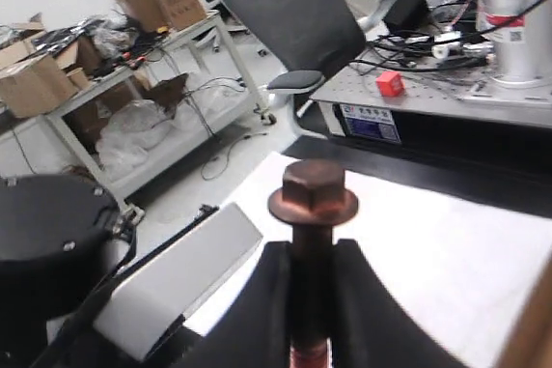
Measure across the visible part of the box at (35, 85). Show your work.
Physical span ≈ 27.8 cm
Endpoints: (24, 61), (47, 112)
Apparent span = √((47 − 24)² + (112 − 61)²) = 56 px
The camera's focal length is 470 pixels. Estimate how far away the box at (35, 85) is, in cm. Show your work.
Depth = focal length × physical span / apparent span = 470 × 27.8 / 56 = 233.3 cm
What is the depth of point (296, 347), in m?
0.111
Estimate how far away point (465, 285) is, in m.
0.513
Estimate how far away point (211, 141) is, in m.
3.415
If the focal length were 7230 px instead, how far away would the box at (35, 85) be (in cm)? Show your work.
Depth = focal length × physical span / apparent span = 7230 × 27.8 / 56 = 3589.2 cm
